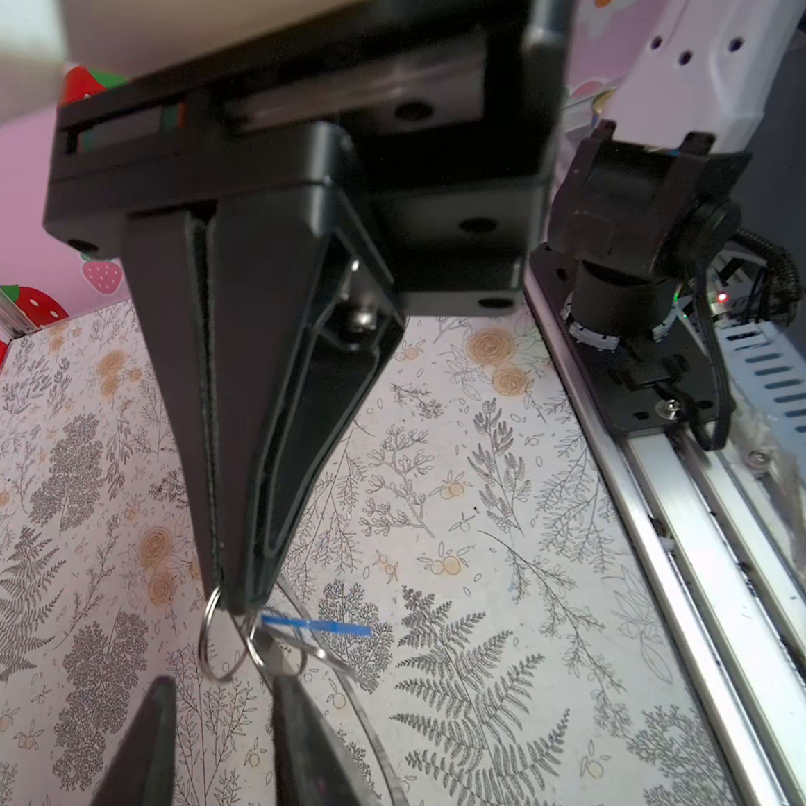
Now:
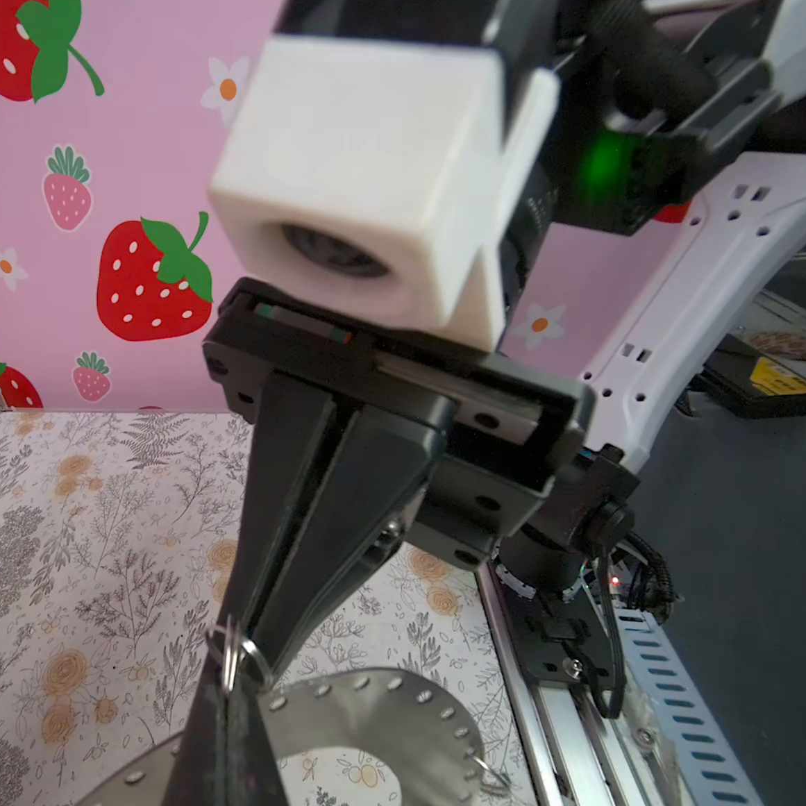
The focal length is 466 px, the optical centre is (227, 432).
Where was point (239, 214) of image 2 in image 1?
moved
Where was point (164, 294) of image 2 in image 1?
hidden
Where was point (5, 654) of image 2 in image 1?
[102, 545]
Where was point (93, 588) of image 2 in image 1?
[159, 470]
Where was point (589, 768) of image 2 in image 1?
[690, 503]
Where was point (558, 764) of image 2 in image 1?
[654, 508]
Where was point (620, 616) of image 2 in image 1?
[727, 337]
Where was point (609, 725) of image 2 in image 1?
[714, 456]
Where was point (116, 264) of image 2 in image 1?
hidden
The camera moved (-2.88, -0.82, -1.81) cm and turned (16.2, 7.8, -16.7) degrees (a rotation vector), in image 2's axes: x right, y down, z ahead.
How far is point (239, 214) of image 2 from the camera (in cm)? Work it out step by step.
Match in image 1: it moved, so can't triangulate
Depth by eye: about 6.2 cm
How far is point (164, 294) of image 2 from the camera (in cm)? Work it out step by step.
Match in image 1: hidden, so can't triangulate
Depth by eye: about 66.6 cm
